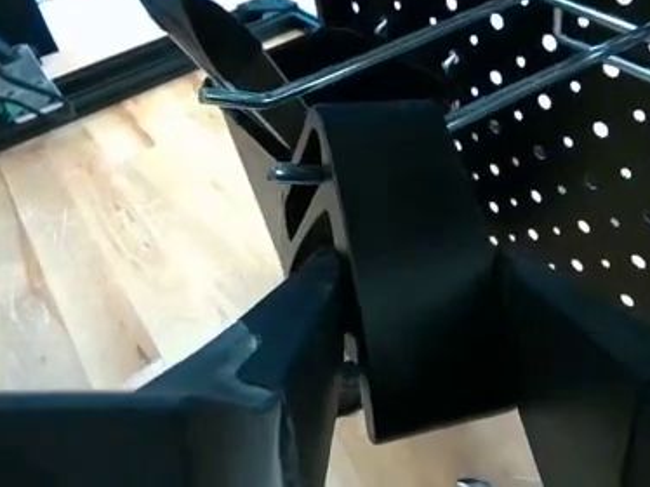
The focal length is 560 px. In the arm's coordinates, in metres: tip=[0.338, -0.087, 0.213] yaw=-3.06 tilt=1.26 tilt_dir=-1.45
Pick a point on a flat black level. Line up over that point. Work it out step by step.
Flat black level: at (395, 261)
Spot straight below the gripper: (425, 271)
Offset right in the picture: about -0.005 m
Offset up in the picture: about -0.008 m
Picture right, in the arm's axes = (cos(yaw), sin(yaw)) = (cos(-3.06), sin(-3.06)) = (-0.997, -0.082)
Picture up, in the arm's axes = (-sin(yaw), cos(yaw)) = (0.082, -0.997)
Move = offset right * picture right + offset up * picture up = -0.005 * (-0.997, -0.082) + (-0.008) * (0.082, -0.997) = (0.004, 0.008) m
Target = tip + move = (0.338, -0.087) + (0.004, 0.008) = (0.342, -0.079) m
Length of the move = sqrt(0.004^2 + 0.008^2) = 0.009 m
Already lined up (within 0.02 m)? 0.009 < 0.02, so yes
